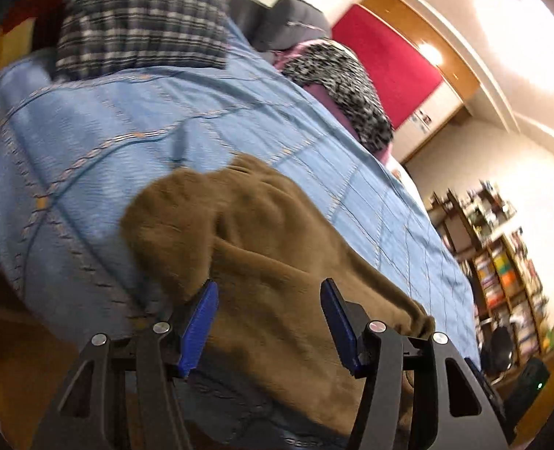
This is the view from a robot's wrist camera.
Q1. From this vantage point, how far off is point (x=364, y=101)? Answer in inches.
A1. Roughly 37.5 in

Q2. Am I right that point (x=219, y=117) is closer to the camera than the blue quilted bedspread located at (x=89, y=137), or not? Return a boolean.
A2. False

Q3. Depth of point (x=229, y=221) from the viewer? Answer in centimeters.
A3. Roughly 17.2 cm

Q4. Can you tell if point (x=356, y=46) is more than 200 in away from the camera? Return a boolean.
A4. False

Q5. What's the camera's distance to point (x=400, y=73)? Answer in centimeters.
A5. Roughly 243.7 cm

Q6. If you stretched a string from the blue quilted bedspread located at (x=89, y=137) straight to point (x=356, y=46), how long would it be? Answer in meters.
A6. Roughly 3.751 m

